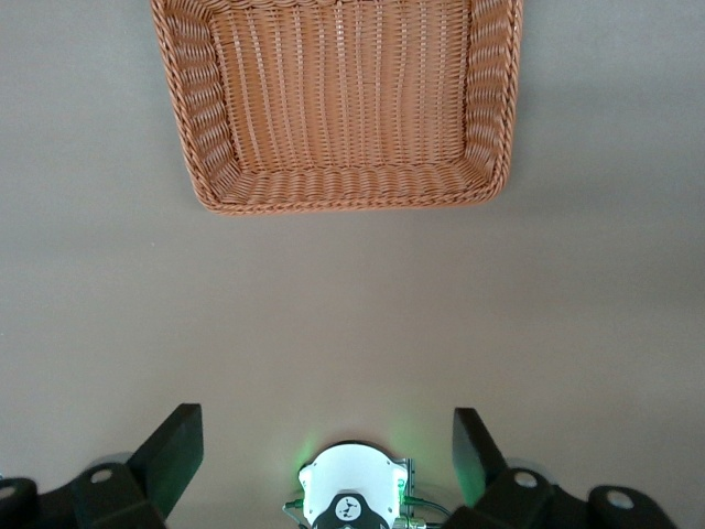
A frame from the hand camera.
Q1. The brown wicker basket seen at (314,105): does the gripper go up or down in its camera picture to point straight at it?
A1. up

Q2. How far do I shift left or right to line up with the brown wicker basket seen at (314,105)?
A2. left: 1.5 inches

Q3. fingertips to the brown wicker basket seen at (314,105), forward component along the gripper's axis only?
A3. 13.4 inches

